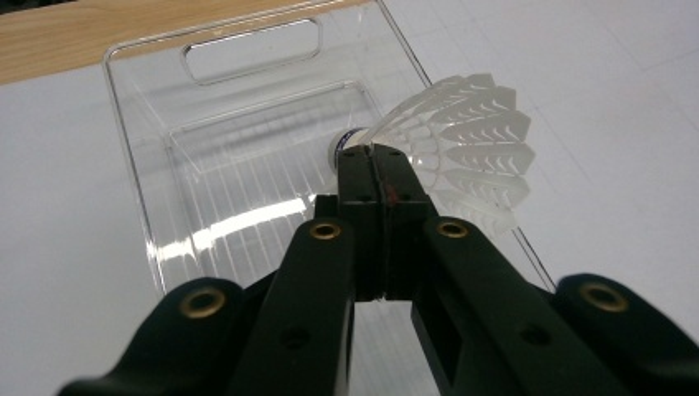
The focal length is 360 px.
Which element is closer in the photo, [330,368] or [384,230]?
[330,368]

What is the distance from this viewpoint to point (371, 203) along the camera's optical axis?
90 mm

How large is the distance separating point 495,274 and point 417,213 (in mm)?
27

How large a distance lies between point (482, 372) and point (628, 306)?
2.8 cm

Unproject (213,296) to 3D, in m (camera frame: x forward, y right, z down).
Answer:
(0.063, -0.024, 0.017)

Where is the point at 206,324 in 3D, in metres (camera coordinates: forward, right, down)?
(0.057, -0.023, 0.020)

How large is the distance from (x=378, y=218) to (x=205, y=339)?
4.9 centimetres

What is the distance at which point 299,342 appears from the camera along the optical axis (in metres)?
0.056

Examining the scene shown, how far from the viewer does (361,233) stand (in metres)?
0.091

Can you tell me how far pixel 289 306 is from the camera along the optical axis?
2.37 inches

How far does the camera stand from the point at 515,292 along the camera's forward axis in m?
0.062

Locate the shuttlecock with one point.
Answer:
[462, 147]

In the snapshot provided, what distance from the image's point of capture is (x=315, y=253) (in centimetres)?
7.4

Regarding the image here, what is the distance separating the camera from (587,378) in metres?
0.047

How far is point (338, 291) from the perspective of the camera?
2.50 inches
